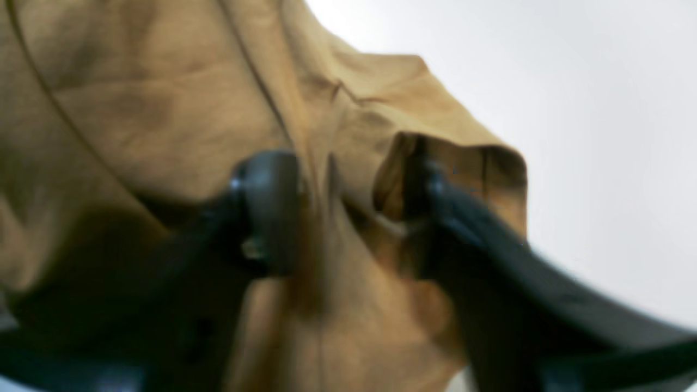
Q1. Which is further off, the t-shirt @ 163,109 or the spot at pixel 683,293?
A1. the spot at pixel 683,293

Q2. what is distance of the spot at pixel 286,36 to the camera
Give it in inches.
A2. about 4.5 inches

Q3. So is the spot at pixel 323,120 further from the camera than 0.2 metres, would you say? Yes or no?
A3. no

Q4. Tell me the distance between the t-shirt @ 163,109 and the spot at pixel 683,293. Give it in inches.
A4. about 9.9 inches

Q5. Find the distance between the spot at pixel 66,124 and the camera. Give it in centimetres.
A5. about 8.8 centimetres

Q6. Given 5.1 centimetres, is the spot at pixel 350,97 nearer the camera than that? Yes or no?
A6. no

